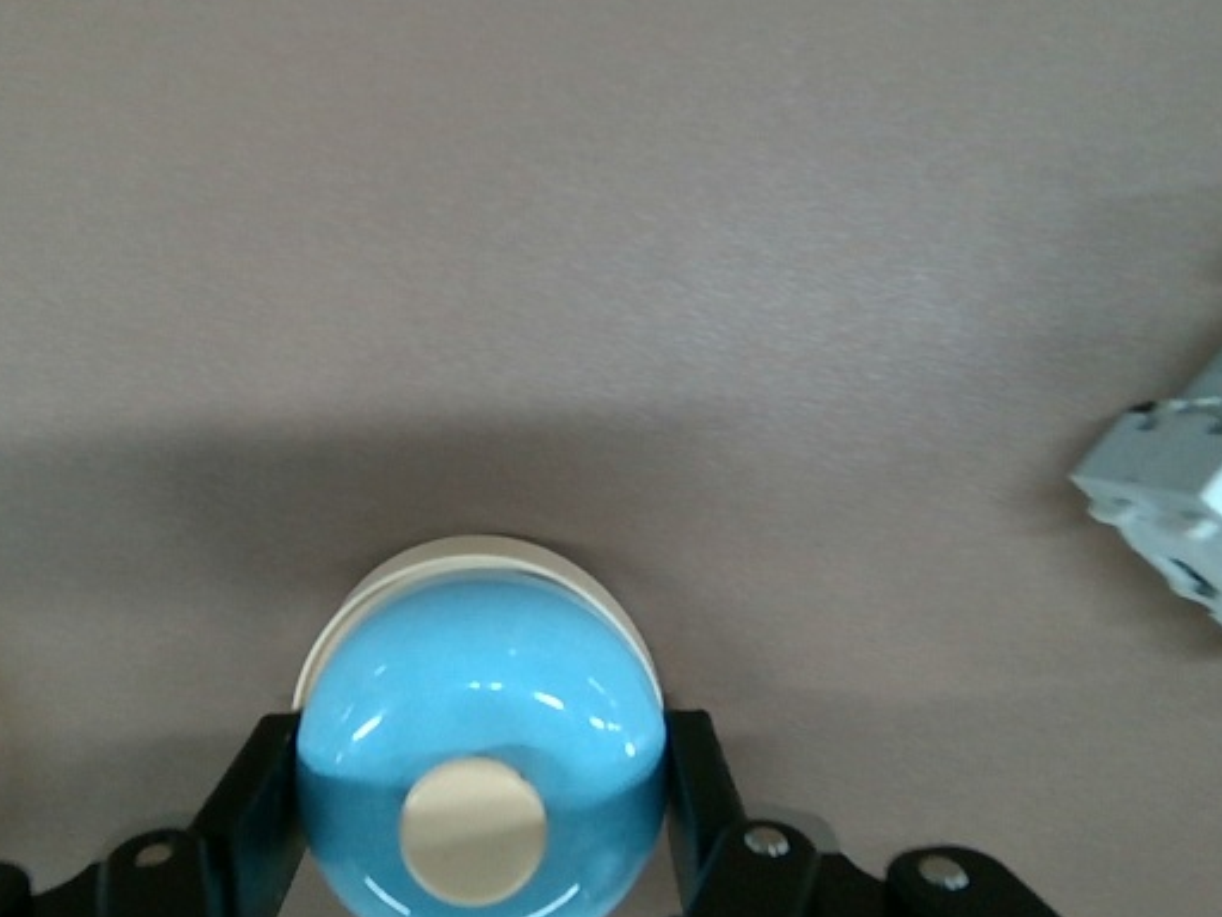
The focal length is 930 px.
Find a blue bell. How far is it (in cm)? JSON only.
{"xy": [483, 758], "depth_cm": 12.1}
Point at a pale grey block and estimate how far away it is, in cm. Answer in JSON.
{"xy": [1218, 497], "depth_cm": 12.4}
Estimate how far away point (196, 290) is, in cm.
16.2
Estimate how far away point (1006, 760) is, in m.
0.159
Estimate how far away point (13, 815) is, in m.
0.165
